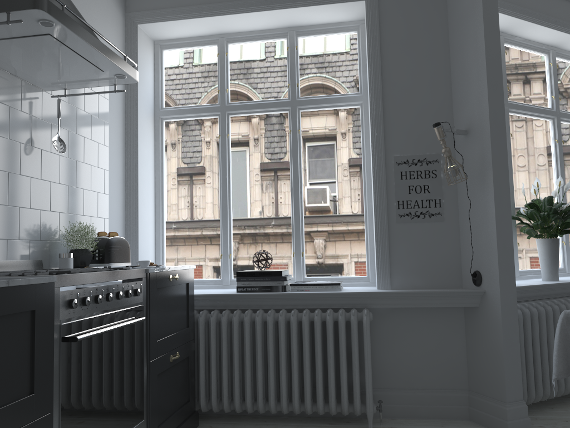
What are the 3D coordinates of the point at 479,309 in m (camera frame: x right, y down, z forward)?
(1.22, 0.60, 3.11)

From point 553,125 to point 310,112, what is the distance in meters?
2.22

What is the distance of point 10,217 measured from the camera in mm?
2457

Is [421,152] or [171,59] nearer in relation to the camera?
[421,152]

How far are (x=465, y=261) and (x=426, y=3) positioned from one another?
1795mm

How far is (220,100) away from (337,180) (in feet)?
3.74

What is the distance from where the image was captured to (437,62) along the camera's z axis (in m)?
3.38

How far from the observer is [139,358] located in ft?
8.02

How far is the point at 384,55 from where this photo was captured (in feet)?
11.3

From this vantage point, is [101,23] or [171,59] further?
[171,59]

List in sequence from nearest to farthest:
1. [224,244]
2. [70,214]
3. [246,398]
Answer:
[70,214], [246,398], [224,244]

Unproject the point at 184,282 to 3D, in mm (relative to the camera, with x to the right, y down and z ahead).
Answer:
(-625, 424, 3072)

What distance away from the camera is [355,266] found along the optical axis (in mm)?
3712

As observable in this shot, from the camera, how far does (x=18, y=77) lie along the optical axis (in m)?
2.55

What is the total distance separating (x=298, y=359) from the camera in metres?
3.23

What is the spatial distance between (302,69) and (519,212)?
2.05m

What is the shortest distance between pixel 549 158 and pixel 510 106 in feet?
2.14

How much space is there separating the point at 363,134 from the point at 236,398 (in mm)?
2090

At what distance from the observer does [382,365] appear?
3.29 metres

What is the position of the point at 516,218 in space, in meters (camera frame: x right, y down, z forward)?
(1.77, 0.03, 3.78)

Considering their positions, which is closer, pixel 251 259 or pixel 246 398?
pixel 246 398

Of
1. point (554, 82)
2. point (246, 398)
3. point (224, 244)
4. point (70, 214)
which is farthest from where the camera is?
point (554, 82)

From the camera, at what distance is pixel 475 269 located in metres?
3.14
